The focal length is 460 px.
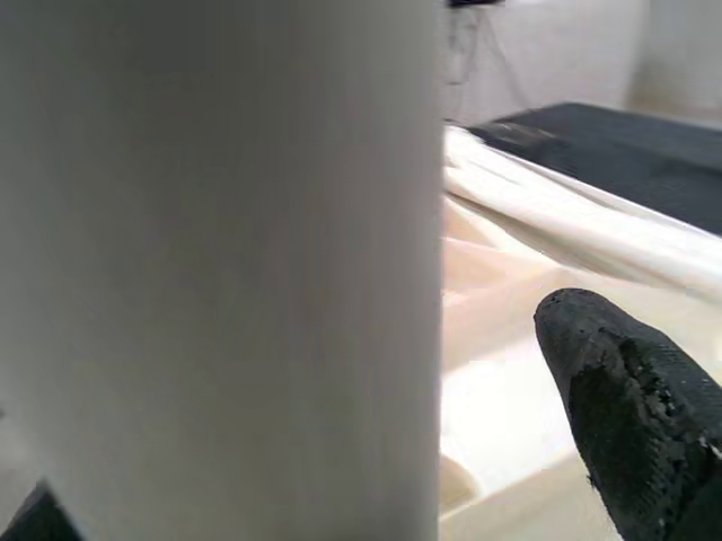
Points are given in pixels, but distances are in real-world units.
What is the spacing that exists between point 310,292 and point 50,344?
1.02 inches

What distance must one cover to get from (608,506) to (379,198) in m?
0.057

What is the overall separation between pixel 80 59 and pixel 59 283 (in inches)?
0.77

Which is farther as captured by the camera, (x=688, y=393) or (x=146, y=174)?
(x=688, y=393)

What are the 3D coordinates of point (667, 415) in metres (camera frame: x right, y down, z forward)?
(0.042, 0.021, 0.063)

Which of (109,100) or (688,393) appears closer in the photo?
(109,100)

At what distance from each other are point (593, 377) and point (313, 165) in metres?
0.060

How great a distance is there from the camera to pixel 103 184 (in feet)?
0.124

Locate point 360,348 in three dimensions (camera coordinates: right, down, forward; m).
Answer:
(0.000, 0.009, 0.047)

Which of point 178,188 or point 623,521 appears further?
point 623,521

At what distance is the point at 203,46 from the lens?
1.37 inches

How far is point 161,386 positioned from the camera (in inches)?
1.71

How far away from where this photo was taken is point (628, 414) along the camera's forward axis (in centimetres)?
6.6

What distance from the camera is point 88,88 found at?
0.117ft

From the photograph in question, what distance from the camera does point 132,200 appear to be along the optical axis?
0.038m

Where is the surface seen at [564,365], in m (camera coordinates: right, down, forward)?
(0.036, 0.018, 0.080)

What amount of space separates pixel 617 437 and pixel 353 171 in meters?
0.055

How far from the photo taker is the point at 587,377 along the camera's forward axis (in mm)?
74

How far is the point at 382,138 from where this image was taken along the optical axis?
43mm

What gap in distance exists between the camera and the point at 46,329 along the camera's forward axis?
43mm
